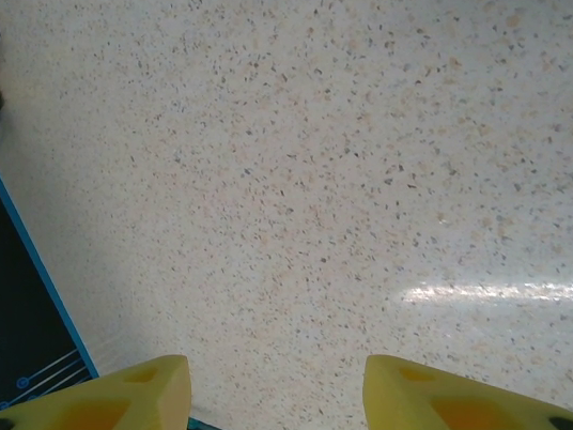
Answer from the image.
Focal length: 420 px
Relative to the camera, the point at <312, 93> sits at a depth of 217 millimeters.
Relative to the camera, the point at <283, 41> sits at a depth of 216 millimeters.
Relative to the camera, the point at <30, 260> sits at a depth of 705 millimeters.
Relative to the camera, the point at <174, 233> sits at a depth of 354 millimeters.
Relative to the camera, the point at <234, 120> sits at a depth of 259 millimeters.
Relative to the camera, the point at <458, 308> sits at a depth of 212 millimeters.
